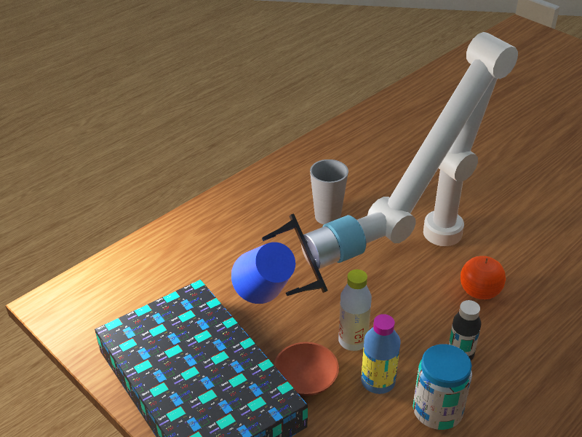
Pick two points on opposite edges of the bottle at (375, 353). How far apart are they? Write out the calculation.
Physical span ≈ 5.2 cm
Opposite edges: (363, 352), (398, 355)
Span in pixels = sqrt((398 - 363)^2 + (355 - 352)^2) = 35 px
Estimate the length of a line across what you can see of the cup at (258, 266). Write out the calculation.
Physical span ≈ 8.1 cm
Opposite edges: (245, 253), (281, 289)
Span in pixels = sqrt((281 - 245)^2 + (289 - 253)^2) = 51 px
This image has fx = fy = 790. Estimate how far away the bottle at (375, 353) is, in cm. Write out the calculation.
Distance from the camera = focal length * physical span / span in pixels = 790 * 5.2 / 35 = 117.4 cm
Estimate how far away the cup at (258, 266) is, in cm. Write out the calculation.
Distance from the camera = focal length * physical span / span in pixels = 790 * 8.1 / 51 = 125.5 cm
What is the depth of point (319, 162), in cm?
148.3
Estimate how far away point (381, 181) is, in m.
1.615
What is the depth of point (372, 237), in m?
1.288
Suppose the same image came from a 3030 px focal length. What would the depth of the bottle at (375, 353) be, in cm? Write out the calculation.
Distance from the camera = focal length * physical span / span in pixels = 3030 * 5.2 / 35 = 450.2 cm
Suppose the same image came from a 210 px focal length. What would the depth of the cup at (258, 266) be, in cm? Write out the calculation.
Distance from the camera = focal length * physical span / span in pixels = 210 * 8.1 / 51 = 33.4 cm
